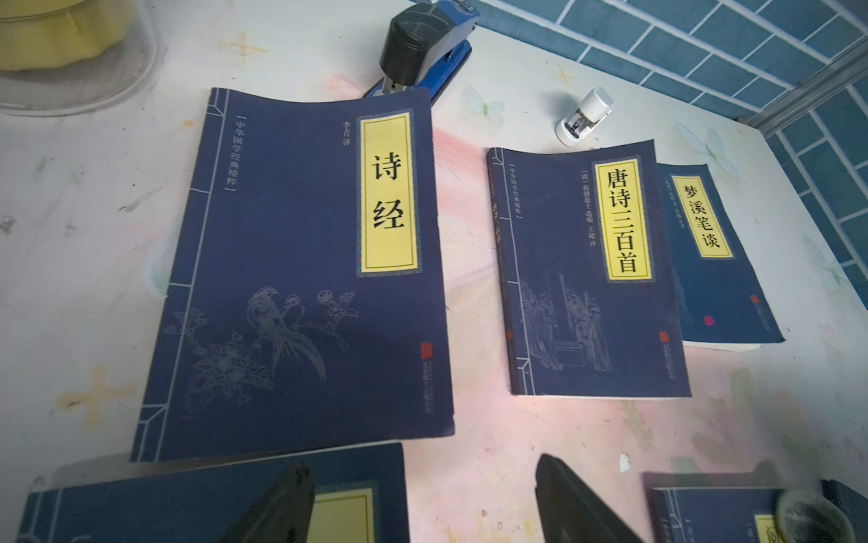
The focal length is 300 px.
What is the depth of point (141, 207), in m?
0.152
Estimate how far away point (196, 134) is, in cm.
17.3
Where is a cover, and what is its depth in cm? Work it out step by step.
Pixel: (303, 347)
Opposite edges: (171, 276), (440, 256)
Size in pixels = √((440 - 171)² + (276 - 256)²) = 270 px
Real size ≈ 12.5 cm
Depth = focal length × real size / size in pixels = 300 × 12.5 / 270 = 13.9 cm
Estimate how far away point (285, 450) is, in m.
0.130
